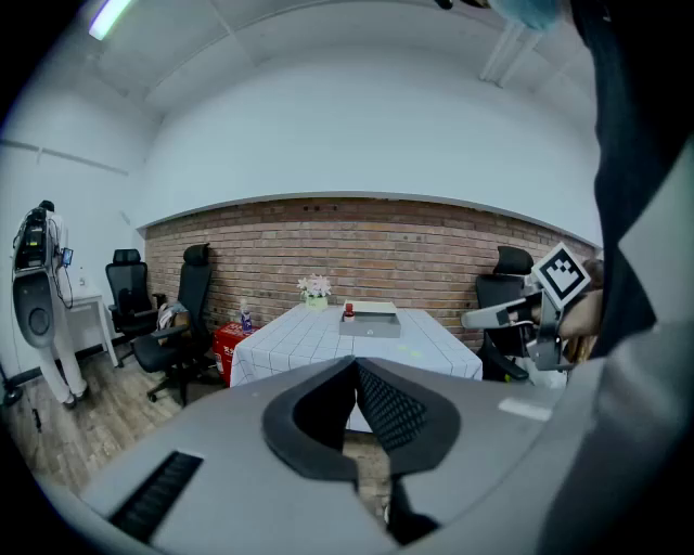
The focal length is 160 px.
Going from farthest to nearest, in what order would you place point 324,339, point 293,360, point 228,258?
point 228,258, point 324,339, point 293,360

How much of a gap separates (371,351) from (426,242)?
77.3 cm

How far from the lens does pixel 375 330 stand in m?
0.60

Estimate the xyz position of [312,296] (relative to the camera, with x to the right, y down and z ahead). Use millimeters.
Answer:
(-196, 105, 879)

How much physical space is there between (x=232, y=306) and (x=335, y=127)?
1.47 m

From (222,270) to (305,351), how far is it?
43.24 inches

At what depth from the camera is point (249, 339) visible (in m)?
0.52

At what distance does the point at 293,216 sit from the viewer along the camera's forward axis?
3.351 ft

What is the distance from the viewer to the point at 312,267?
1039 mm

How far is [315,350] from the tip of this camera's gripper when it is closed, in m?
0.45

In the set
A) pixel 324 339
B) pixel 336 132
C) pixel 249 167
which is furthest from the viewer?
pixel 249 167

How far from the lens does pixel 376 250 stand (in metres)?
0.99

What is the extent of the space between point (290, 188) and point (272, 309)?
0.81 meters

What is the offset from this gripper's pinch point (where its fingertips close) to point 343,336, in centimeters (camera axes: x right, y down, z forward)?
(-2.9, 17.7, 50.2)

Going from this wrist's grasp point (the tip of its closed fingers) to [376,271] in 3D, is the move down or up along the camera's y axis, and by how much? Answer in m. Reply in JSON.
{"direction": "up", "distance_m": 0.089}

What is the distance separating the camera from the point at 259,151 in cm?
86.6

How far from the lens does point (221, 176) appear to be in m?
0.91

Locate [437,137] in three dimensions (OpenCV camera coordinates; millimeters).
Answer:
(540, -856, 740)

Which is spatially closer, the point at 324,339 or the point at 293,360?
the point at 293,360

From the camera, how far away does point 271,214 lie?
1.03 m

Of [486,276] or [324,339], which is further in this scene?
[486,276]

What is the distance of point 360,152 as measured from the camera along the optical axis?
808 mm

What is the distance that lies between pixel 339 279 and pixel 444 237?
72.2 cm

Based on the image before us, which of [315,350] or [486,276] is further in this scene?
[486,276]

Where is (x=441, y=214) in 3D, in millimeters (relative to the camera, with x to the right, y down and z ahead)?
(601, -409, 934)

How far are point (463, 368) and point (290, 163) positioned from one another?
1294 mm

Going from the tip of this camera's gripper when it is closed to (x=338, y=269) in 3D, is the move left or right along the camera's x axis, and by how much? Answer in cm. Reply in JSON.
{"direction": "left", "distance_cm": 7.0}
